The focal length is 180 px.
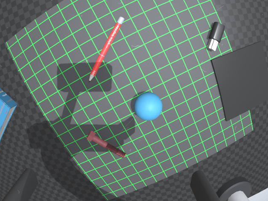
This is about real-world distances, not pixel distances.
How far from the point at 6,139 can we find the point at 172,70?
0.32 metres

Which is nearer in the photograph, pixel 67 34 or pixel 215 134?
pixel 67 34

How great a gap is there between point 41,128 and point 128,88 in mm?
161

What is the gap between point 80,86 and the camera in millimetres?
263

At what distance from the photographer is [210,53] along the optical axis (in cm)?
25.9

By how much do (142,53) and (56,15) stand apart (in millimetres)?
139

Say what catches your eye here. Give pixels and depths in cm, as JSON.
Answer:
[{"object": "ball", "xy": [147, 106], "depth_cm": 23.6}, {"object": "pen", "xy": [106, 48], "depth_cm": 24.3}, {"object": "tile", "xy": [242, 79], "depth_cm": 26.8}, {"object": "bolt", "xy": [104, 144], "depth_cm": 27.7}, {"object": "plug", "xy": [215, 35], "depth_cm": 23.8}]

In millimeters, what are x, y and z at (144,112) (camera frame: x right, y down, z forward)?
(13, 16, 238)

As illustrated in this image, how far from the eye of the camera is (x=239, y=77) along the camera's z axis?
26.6 centimetres

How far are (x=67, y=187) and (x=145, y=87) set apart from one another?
0.24 m

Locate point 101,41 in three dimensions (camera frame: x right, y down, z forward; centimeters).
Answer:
(-4.5, -8.4, 24.8)

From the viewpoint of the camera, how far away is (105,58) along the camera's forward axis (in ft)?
0.83

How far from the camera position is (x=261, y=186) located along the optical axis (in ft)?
1.15

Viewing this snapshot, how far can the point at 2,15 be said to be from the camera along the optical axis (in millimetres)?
224

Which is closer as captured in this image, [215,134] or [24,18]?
[24,18]

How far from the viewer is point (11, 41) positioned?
0.24 meters

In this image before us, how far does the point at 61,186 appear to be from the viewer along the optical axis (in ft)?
1.03
